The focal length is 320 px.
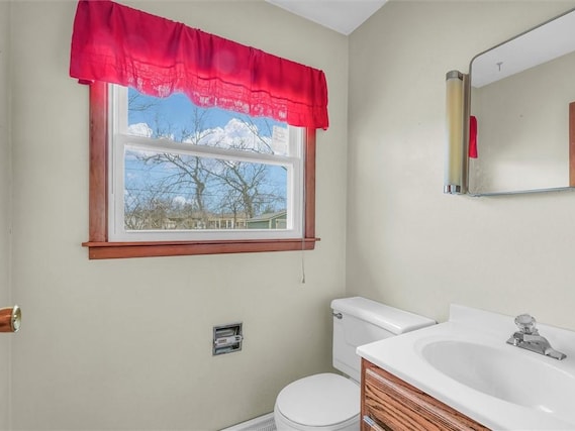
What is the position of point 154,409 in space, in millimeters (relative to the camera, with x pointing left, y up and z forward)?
(631, -917, 1514)

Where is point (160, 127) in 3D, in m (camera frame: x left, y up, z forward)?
(0.62, 0.43, 1.57)

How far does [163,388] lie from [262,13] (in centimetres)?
201

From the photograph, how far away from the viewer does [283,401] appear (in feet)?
4.74

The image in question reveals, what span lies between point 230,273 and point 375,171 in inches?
38.7

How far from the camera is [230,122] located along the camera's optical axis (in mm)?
1749

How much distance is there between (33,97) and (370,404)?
171 centimetres

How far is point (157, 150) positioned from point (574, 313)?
1760mm

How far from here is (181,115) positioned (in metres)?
1.62

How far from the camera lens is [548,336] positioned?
1084 mm

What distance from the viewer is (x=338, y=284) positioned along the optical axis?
203cm

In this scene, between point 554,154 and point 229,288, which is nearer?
point 554,154

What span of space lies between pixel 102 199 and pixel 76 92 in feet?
1.51

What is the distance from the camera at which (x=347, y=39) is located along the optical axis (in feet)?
6.73

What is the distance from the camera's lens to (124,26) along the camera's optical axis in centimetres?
137

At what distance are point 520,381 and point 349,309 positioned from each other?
31.5 inches

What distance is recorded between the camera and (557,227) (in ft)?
3.53

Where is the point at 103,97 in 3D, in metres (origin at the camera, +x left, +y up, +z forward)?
(0.80, 0.52, 1.40)

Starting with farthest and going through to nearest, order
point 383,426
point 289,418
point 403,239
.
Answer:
1. point 403,239
2. point 289,418
3. point 383,426

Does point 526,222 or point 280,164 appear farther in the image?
point 280,164

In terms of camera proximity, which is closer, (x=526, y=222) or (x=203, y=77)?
(x=526, y=222)

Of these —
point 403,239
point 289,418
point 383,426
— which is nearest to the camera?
point 383,426

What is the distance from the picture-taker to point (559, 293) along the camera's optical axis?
1072 millimetres
